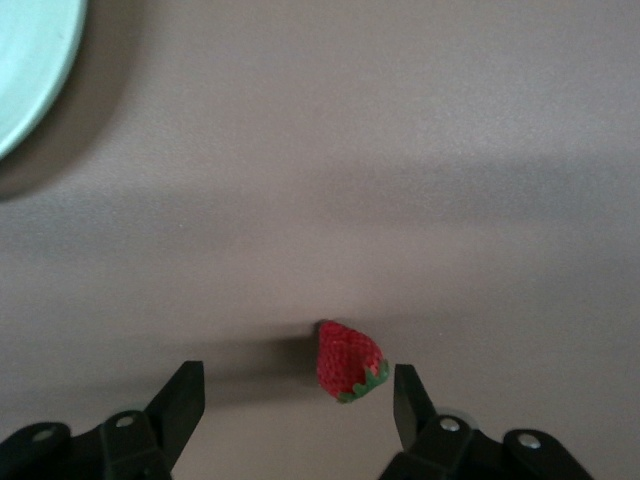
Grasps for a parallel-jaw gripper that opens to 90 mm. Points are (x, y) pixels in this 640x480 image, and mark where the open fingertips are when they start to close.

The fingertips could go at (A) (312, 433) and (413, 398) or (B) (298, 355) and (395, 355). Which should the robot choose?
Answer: B

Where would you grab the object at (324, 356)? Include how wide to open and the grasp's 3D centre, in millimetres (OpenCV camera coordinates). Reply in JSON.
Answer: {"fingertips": [[293, 369], [400, 341]], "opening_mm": 53, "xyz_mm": [11, 53, 184]}

